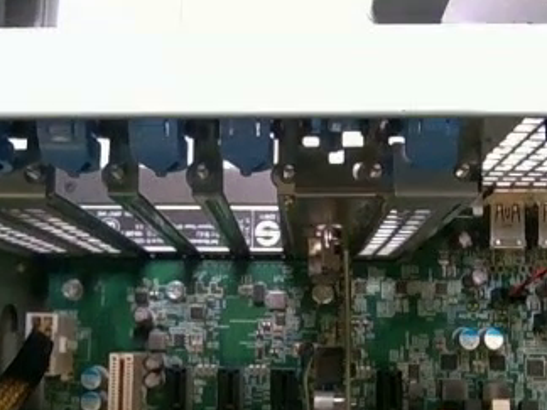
The camera sees the spot at pixel [186, 377] at a depth of 0.253 meters.
The distance of the green motherboard near [541, 363] from the spot at pixel [186, 377] is about 0.138 meters.
Between the spot at pixel [345, 100] and the green motherboard near [541, 363], the more distant from the lens is the green motherboard near [541, 363].
The spot at pixel [492, 88] appears at a camera distance of 0.119 meters.
The spot at pixel [259, 297] has a depth from the camera of 0.262 meters.
Along the camera's viewing axis, the spot at pixel [429, 156] is 0.149 meters out.
